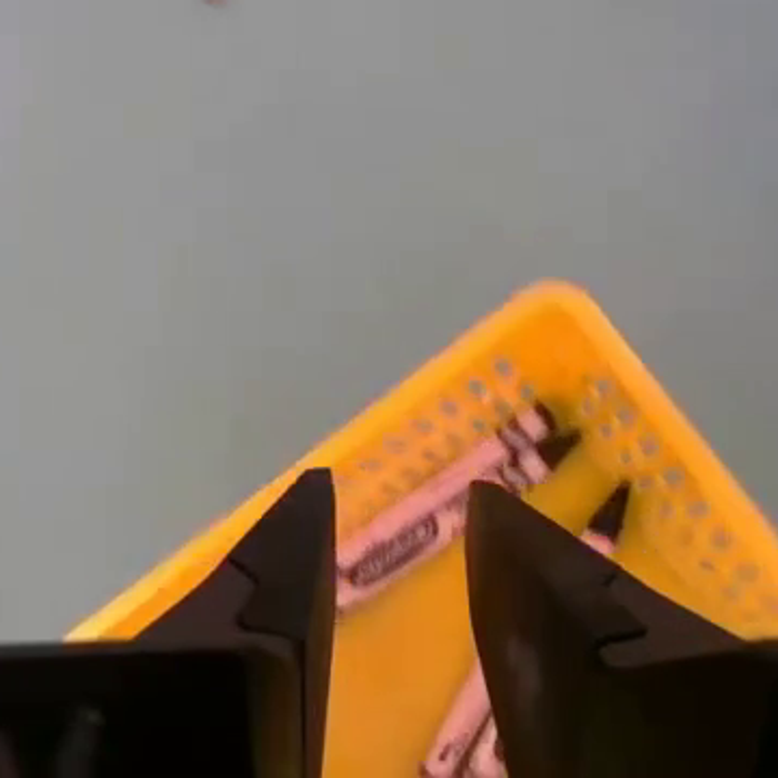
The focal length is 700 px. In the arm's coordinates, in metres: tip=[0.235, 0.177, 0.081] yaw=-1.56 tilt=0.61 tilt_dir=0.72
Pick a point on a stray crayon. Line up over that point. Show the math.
Stray crayon: at (377, 560)
Going straight down, the gripper lands at: (506, 491)
Offset right in the picture ≈ -0.030 m
Offset up in the picture ≈ -0.018 m
Picture right, in the arm's axes = (cos(yaw), sin(yaw)) = (cos(-1.56), sin(-1.56)) = (0.011, -1.000)
Picture up, in the arm's axes = (-sin(yaw), cos(yaw)) = (1.000, 0.011)
Move = offset right × picture right + offset up × picture up = -0.030 × (0.011, -1.000) + (-0.018) × (1.000, 0.011) = (-0.018, 0.030) m
New position = tip + move = (0.235, 0.177) + (-0.018, 0.030) = (0.217, 0.207) m
Length of the move = √((-0.018)² + 0.030²) = 0.035 m
Lined up already (within 0.02 m)? 0.035 ≥ 0.02, so no
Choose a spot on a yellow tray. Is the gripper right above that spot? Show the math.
Yellow tray: at (699, 573)
Going straight down, the gripper lands at: (506, 491)
Offset right in the picture ≈ 0.044 m
Offset up in the picture ≈ -0.016 m
Picture right, in the arm's axes = (cos(yaw), sin(yaw)) = (cos(-1.56), sin(-1.56)) = (0.011, -1.000)
Picture up, in the arm's axes = (-sin(yaw), cos(yaw)) = (1.000, 0.011)
Move = offset right × picture right + offset up × picture up = 0.044 × (0.011, -1.000) + (-0.016) × (1.000, 0.011) = (-0.016, -0.044) m
New position = tip + move = (0.235, 0.177) + (-0.016, -0.044) = (0.219, 0.133) m
Length of the move = √((-0.016)² + (-0.044)²) = 0.047 m
Lined up (within 0.02 m)? 0.047 ≥ 0.02, so no
